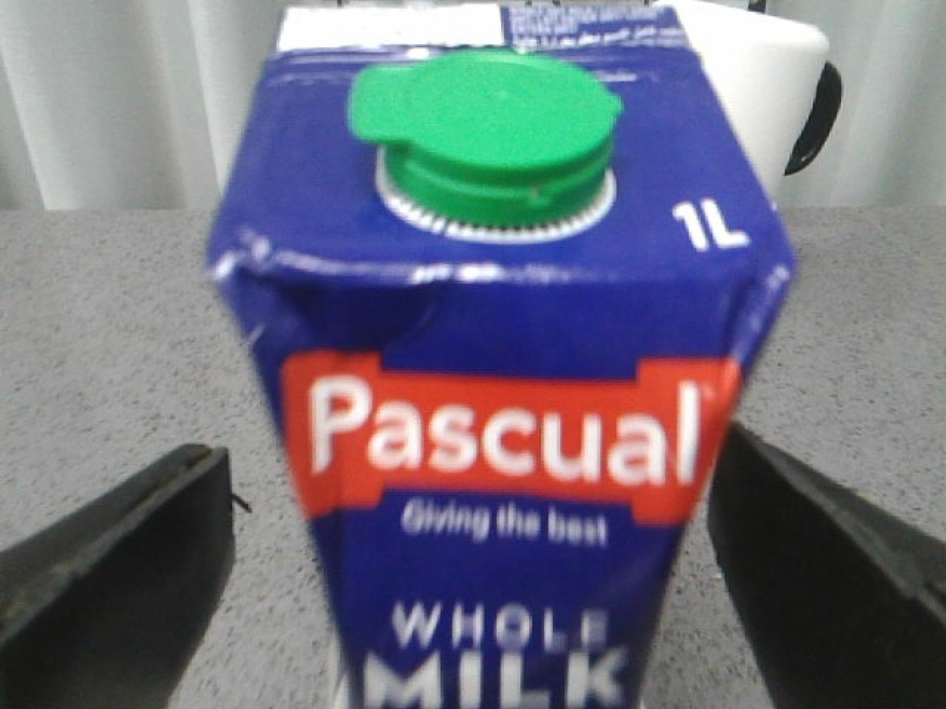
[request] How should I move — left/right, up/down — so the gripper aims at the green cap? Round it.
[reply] Right 0.00 meters, up 0.06 meters
